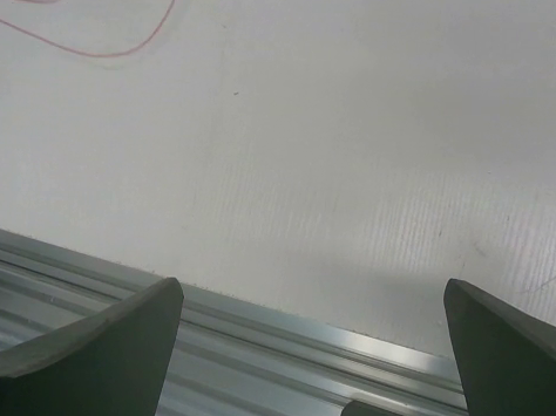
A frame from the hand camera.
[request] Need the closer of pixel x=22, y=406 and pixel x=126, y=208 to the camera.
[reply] pixel x=22, y=406
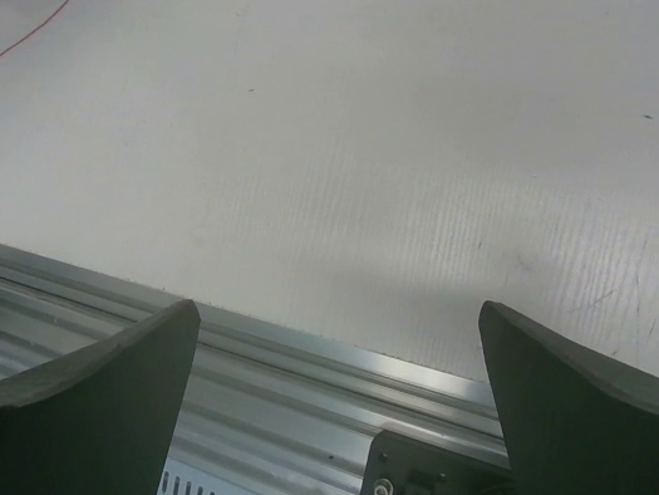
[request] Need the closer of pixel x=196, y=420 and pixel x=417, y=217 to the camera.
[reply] pixel x=417, y=217
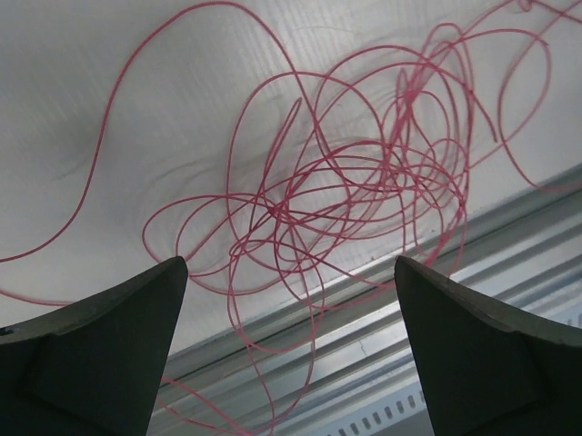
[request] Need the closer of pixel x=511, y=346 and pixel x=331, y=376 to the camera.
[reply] pixel x=511, y=346
